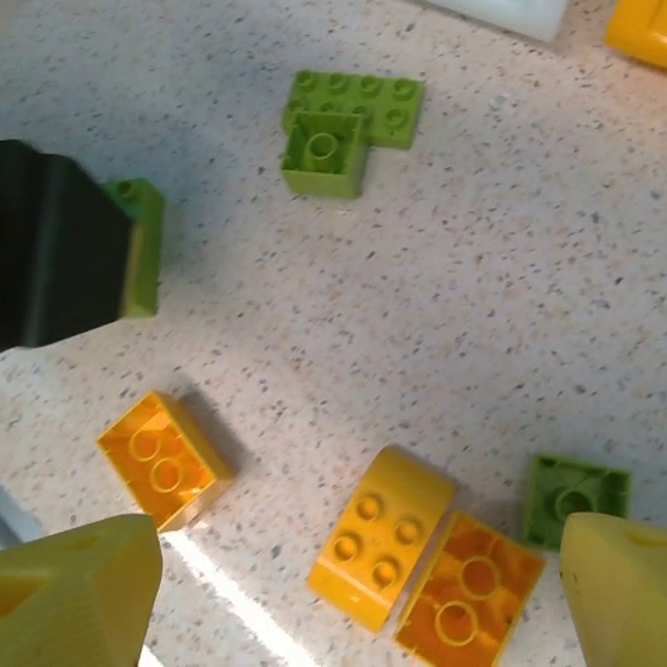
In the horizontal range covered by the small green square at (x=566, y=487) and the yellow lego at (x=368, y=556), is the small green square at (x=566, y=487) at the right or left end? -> Right.
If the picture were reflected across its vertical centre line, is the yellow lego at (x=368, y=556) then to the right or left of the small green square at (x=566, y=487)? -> Right.
